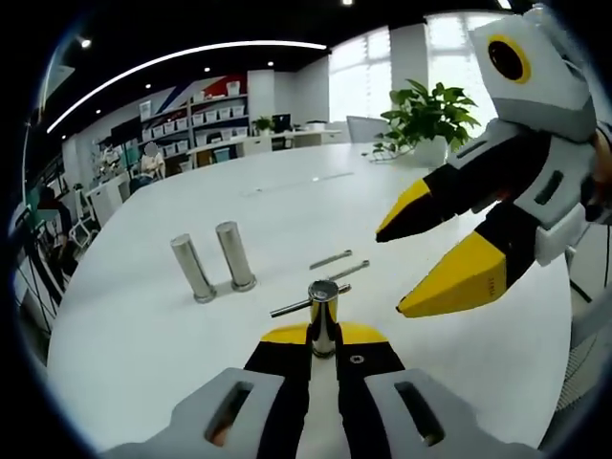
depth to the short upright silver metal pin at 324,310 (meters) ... 0.09
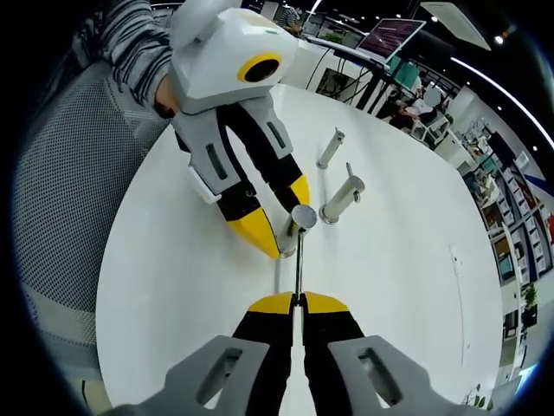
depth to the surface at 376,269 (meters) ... 0.20
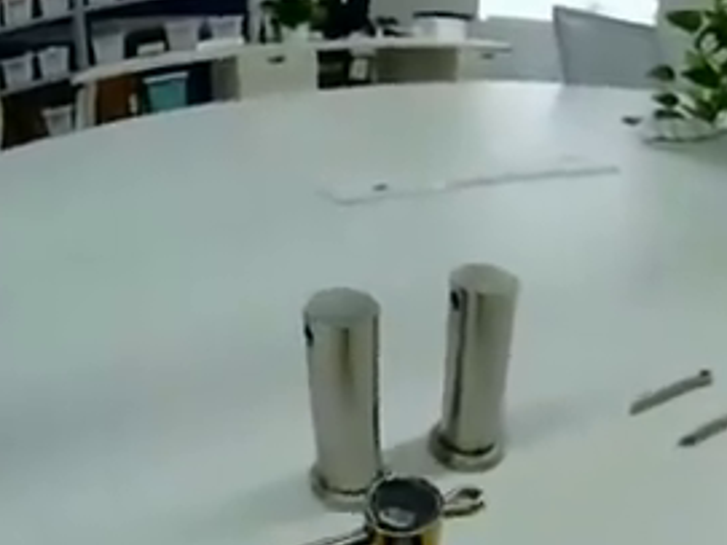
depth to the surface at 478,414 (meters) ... 0.17
